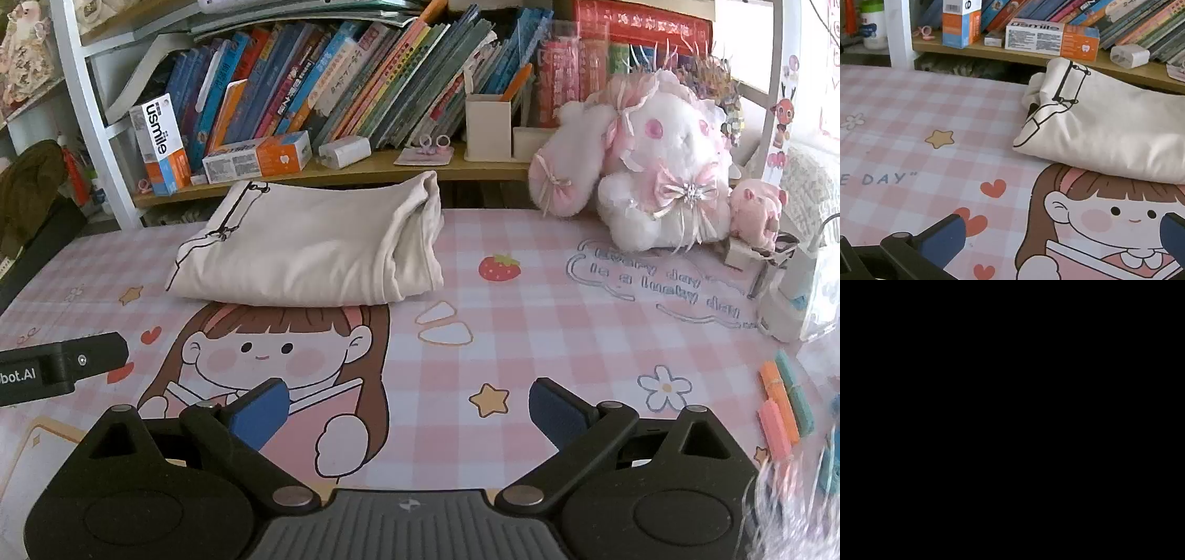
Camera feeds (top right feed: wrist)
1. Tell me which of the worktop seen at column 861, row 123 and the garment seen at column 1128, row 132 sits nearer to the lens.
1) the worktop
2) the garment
2) the garment
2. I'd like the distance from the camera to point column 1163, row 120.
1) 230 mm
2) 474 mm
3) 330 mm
3) 330 mm
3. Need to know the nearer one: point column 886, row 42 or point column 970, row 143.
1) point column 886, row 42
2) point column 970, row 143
2) point column 970, row 143
